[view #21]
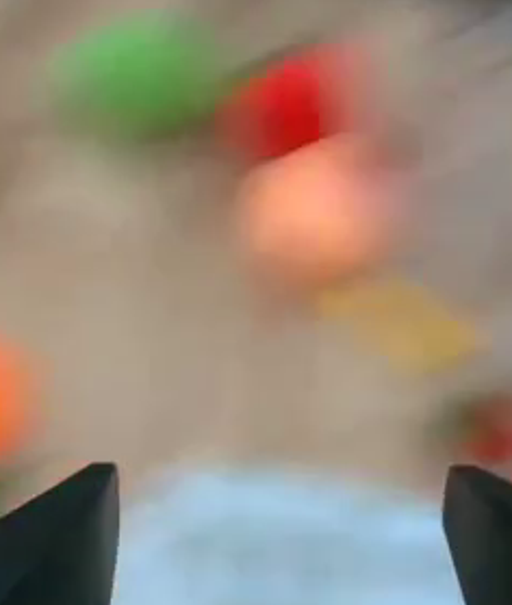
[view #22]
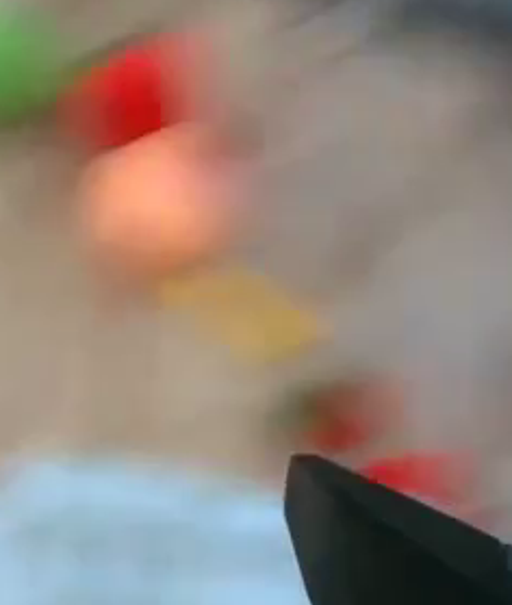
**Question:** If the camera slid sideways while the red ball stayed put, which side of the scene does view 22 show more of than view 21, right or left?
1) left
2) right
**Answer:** 2

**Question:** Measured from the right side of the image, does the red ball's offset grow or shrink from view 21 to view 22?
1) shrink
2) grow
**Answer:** 2

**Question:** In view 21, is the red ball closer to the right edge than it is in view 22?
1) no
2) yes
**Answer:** 2

